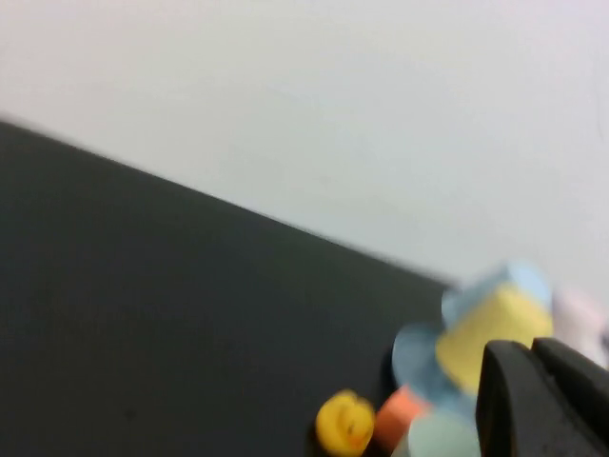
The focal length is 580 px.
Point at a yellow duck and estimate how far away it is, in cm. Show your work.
Position in the image: (345, 418)
Opposite edges: (320, 408), (369, 441)
Size in pixels = sqrt((369 - 320)^2 + (441 - 408)^2) = 59 px
Physical size: about 4.9 cm
Distance = focal length * physical size / size in pixels = 580 * 4.9 / 59 = 48.2 cm
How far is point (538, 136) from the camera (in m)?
0.76
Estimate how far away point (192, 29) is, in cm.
60.2
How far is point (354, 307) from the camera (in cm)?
69.8
